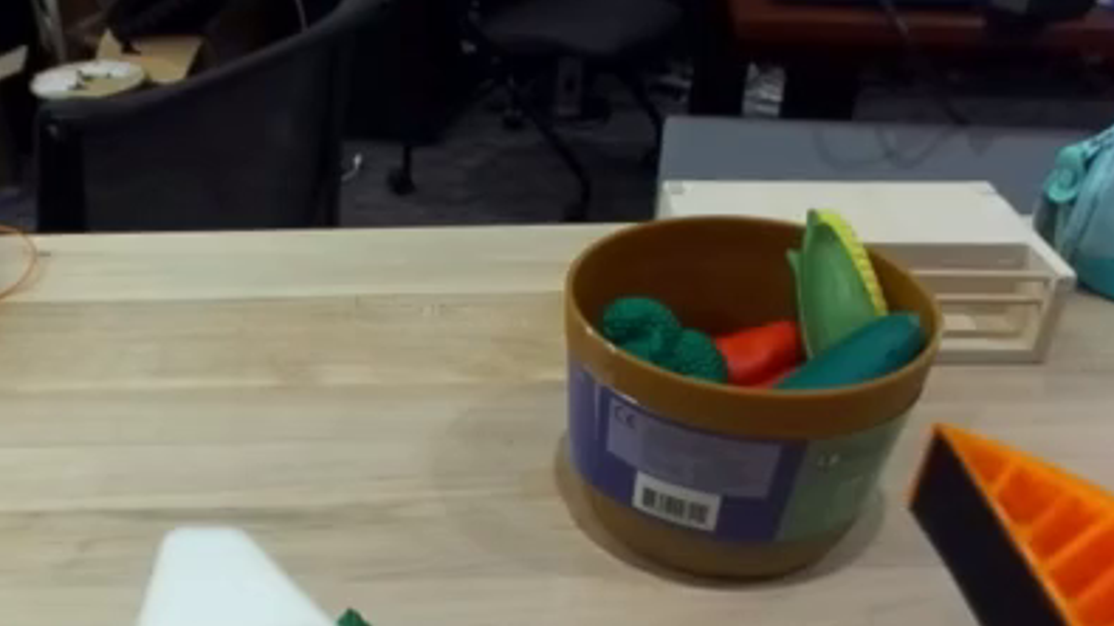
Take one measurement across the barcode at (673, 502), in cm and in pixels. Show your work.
Physical size ~ 3.2 cm
Opposite edges: (632, 490), (718, 516)
Size in the image = sqrt((718 - 632)**2 + (516 - 490)**2) = 90 px
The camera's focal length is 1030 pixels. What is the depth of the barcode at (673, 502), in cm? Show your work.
Depth = focal length * physical size / size in the image = 1030 * 3.2 / 90 = 36.6 cm
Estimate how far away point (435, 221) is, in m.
2.695
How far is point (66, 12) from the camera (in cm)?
296.5
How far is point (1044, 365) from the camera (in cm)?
52.3
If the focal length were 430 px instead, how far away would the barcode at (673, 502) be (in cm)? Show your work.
Depth = focal length * physical size / size in the image = 430 * 3.2 / 90 = 15.3 cm
